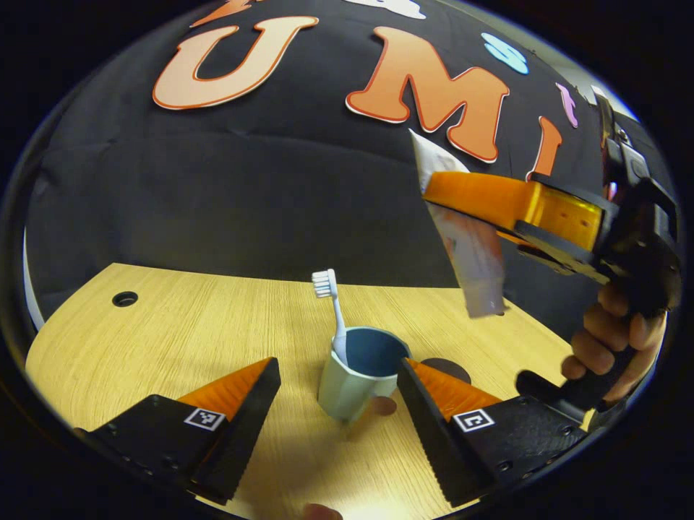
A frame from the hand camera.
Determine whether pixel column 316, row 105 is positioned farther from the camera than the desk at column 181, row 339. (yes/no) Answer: Yes
